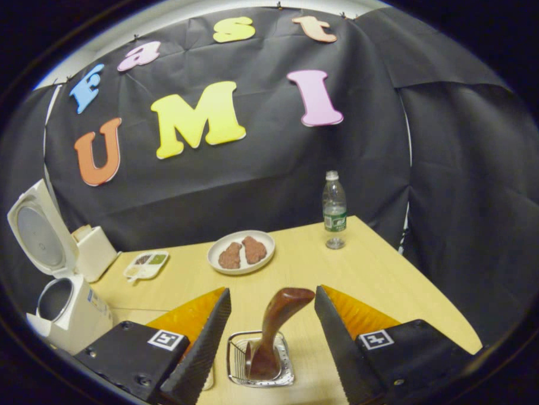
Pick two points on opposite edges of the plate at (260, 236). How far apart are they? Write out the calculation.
Real size ≈ 19.8 cm
Edges: (207, 261), (274, 244)
Size in the image = sqrt((274 - 207)^2 + (261 - 244)^2) = 69 px
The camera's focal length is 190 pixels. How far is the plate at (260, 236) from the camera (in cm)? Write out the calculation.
Distance = focal length * real size / size in the image = 190 * 19.8 / 69 = 54.5 cm
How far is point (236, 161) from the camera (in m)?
0.654
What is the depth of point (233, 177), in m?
0.670
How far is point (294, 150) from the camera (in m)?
0.651
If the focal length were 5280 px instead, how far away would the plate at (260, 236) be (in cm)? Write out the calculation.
Distance = focal length * real size / size in the image = 5280 * 19.8 / 69 = 1515.1 cm
